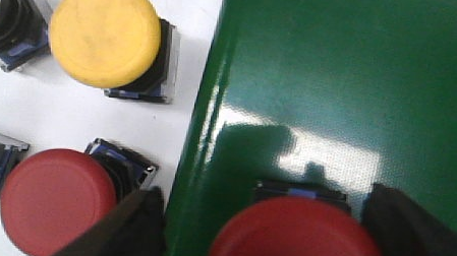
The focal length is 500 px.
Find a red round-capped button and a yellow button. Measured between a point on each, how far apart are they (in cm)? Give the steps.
Red round-capped button: at (58, 192), depth ≈ 16.8 cm
Yellow button: at (104, 32), depth ≈ 17.3 cm
Offset in the image plane ≈ 5.6 cm
Depth offset = 17.3 − 16.8 = 0.5 cm
Total distance = √(offset in the image plane² + depth offset²) = √(5.6² + 0.5²) = 5.6 cm
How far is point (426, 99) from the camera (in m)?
0.18
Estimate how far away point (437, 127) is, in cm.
17.9
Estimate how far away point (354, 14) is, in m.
0.18
